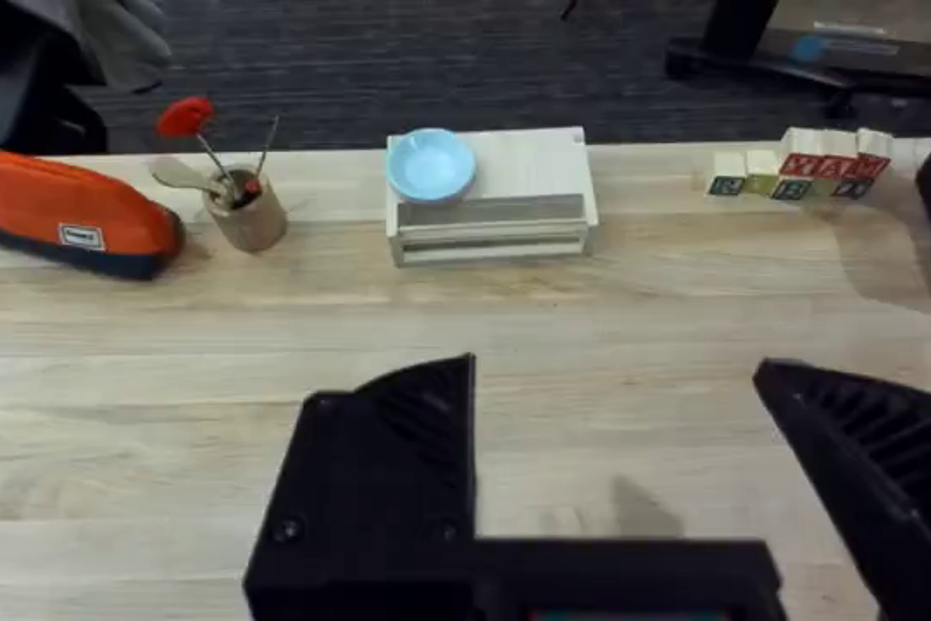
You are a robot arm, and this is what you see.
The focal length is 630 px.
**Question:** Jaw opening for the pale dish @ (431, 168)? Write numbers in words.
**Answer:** eight centimetres

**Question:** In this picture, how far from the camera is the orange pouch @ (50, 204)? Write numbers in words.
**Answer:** fifty-four centimetres

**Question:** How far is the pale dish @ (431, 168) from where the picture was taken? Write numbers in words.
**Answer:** fifty-six centimetres

